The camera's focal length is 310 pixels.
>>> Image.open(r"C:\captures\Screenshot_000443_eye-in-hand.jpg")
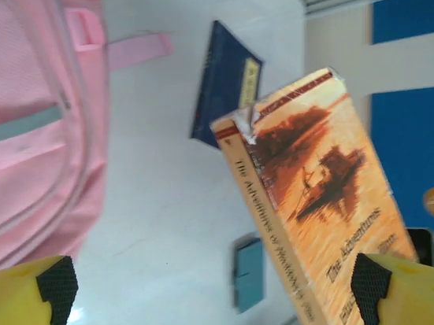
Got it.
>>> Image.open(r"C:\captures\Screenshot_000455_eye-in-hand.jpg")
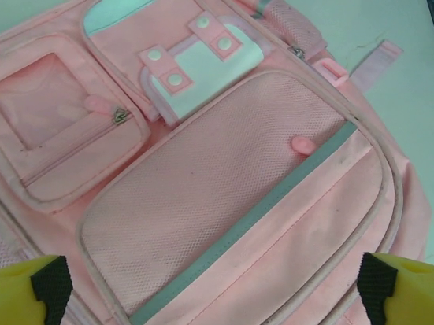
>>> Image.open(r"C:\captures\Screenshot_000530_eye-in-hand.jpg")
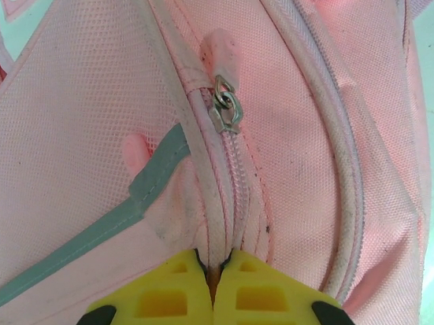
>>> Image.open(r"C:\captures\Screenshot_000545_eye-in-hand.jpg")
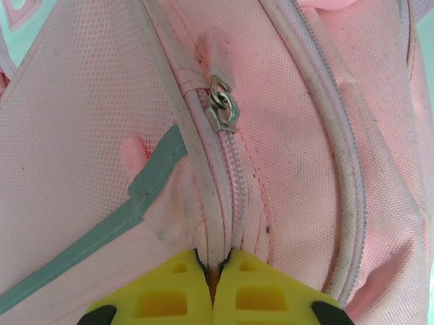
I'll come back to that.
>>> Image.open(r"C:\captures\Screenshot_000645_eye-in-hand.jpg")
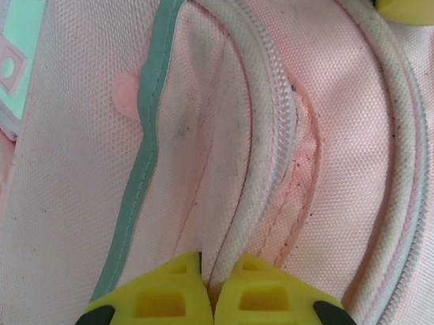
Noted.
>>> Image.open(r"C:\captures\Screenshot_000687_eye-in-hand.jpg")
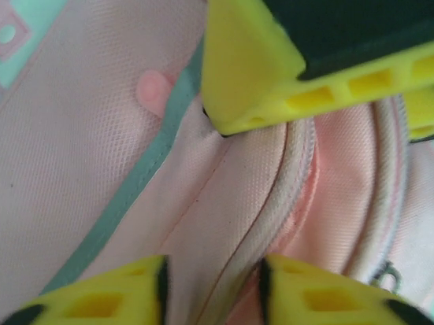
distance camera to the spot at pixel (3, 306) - 5.8 inches
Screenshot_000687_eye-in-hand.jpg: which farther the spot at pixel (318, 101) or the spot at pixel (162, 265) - the spot at pixel (162, 265)
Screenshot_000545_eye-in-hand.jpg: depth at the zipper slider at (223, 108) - 3.5 inches
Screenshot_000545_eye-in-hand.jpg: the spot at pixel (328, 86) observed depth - 4.2 inches
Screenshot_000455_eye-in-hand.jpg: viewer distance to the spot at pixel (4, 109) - 10.6 inches
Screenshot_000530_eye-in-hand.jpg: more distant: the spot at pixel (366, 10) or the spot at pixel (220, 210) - the spot at pixel (366, 10)
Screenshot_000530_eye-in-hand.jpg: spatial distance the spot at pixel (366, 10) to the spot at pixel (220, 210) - 5.2 inches
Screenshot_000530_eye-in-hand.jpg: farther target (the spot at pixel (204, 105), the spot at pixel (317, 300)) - the spot at pixel (204, 105)
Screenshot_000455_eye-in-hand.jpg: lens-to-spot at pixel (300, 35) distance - 13.4 inches
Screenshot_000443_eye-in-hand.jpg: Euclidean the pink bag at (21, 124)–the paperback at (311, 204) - 7.1 inches
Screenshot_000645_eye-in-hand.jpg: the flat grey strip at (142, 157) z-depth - 4.1 inches
